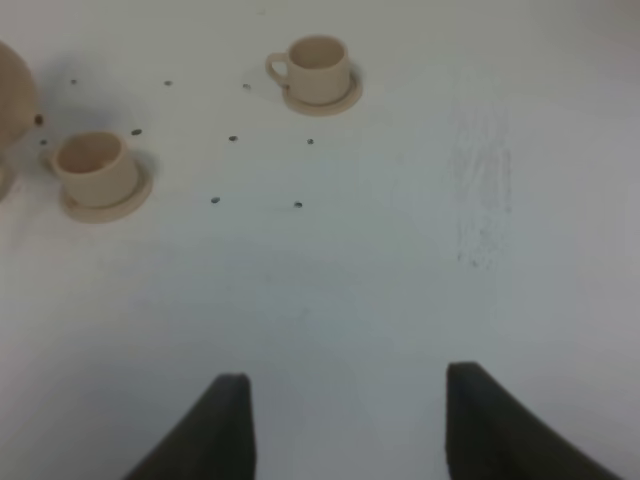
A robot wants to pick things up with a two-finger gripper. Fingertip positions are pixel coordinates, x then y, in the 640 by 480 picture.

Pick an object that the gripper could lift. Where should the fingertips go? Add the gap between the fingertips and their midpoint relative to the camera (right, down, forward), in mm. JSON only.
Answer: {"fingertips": [[56, 203], [151, 159]], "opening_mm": 71, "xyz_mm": [-155, -30, 362]}

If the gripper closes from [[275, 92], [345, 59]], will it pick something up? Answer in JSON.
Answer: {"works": true}

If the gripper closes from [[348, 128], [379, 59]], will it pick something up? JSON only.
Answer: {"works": false, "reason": "slips"}

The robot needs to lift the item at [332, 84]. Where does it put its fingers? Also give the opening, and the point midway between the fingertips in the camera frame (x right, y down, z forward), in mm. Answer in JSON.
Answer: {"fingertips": [[275, 85], [362, 79]], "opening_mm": 73, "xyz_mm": [-1, -116, 415]}

